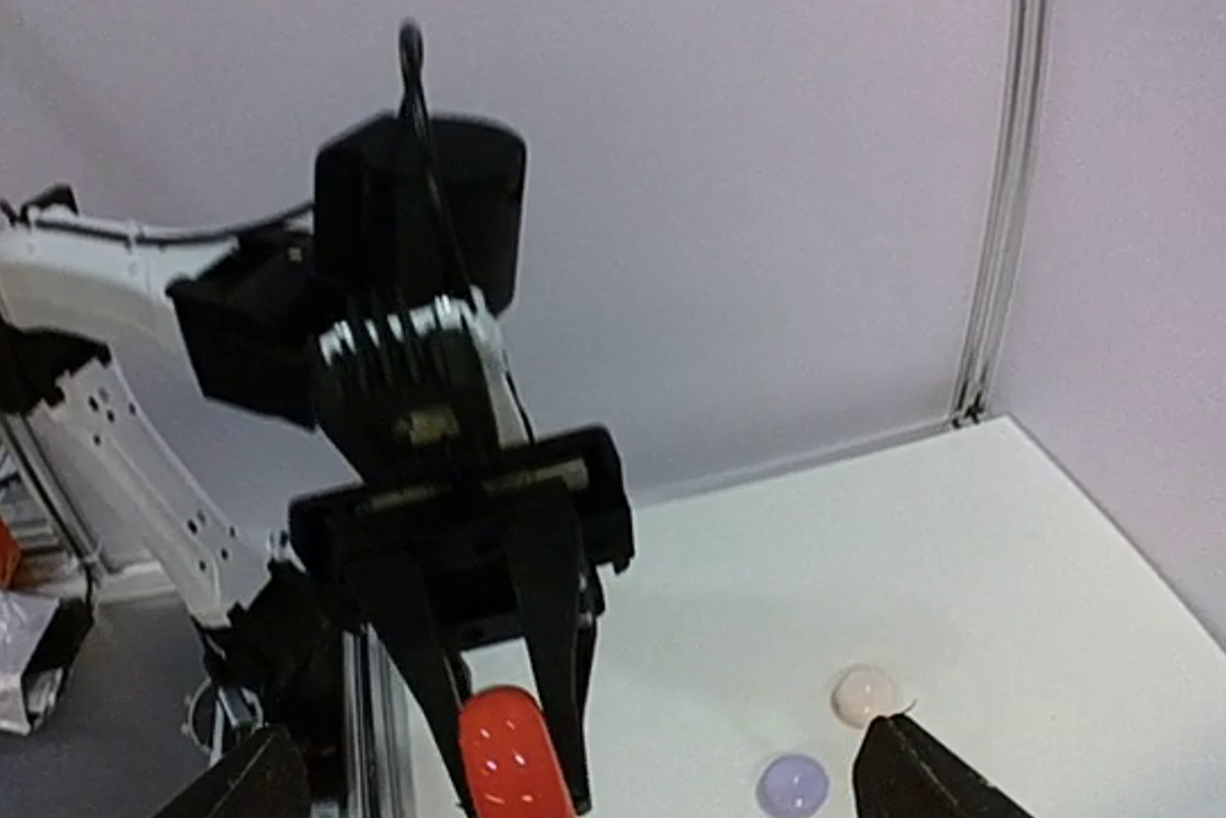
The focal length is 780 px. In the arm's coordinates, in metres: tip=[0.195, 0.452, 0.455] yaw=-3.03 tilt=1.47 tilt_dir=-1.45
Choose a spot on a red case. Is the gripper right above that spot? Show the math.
Red case: at (520, 785)
Spot straight below the gripper: below the image
Error right in the image: about -0.017 m
Error up in the image: about 0.028 m
Image right, in the arm's axes = (cos(yaw), sin(yaw)) = (cos(-3.03), sin(-3.03)) = (-0.994, -0.111)
Image up, in the arm's axes = (-sin(yaw), cos(yaw)) = (0.111, -0.994)
Move = error right * image right + error up * image up = -0.017 * (-0.994, -0.111) + 0.028 * (0.111, -0.994) = (0.020, -0.026) m
Goal = tip + move = (0.195, 0.452) + (0.020, -0.026) = (0.215, 0.426) m
Length of the move = sqrt(0.020^2 + (-0.026)^2) = 0.033 m
Lined up (within 0.02 m)? 0.033 >= 0.02, so no
